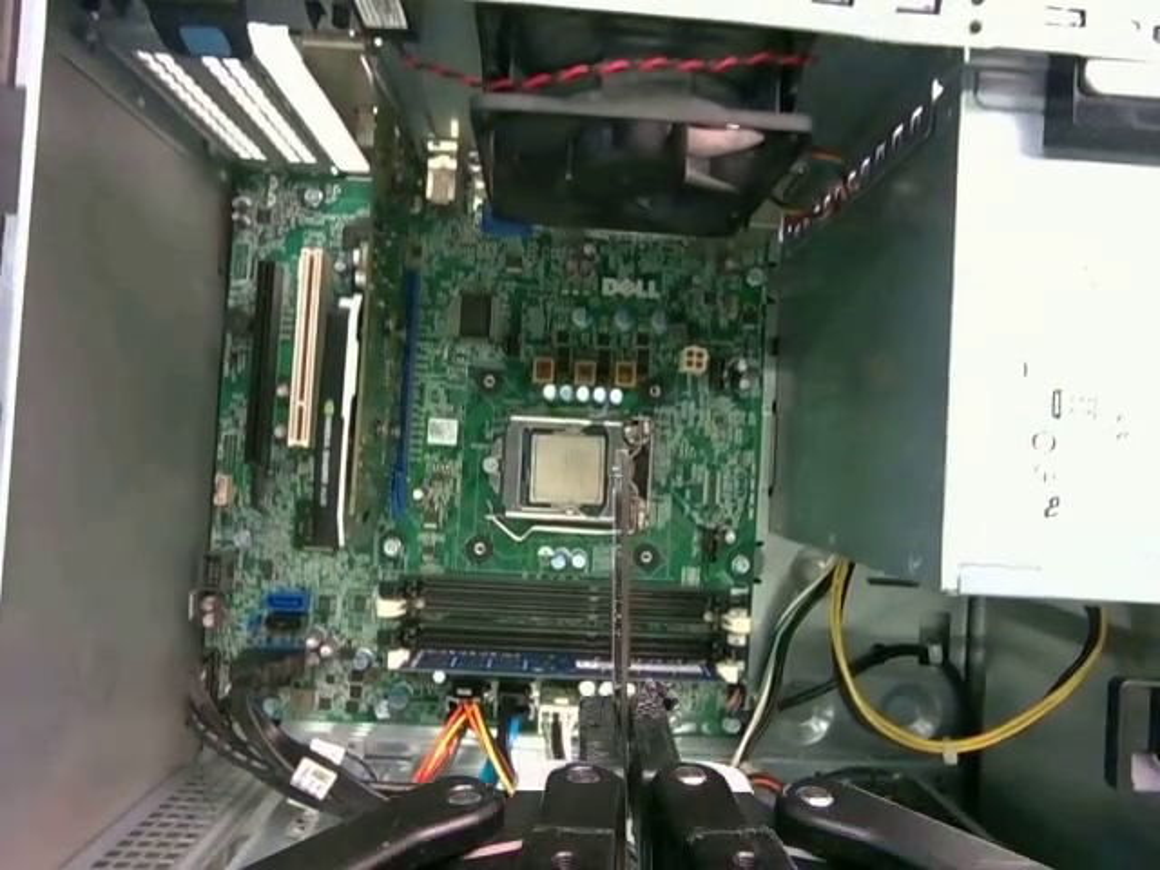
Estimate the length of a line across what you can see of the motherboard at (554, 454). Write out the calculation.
Real size ≈ 24.3 cm
Opposite edges: (220, 420), (757, 476)
Size in the image = sqrt((757 - 220)^2 + (476 - 420)^2) = 540 px
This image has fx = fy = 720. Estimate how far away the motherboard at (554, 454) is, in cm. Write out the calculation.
Depth = focal length * real size / size in the image = 720 * 24.3 / 540 = 32.4 cm
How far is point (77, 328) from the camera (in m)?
0.228
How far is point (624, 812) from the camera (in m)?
0.111
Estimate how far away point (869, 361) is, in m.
0.241
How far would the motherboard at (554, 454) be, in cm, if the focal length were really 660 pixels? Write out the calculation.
Depth = focal length * real size / size in the image = 660 * 24.3 / 540 = 29.7 cm
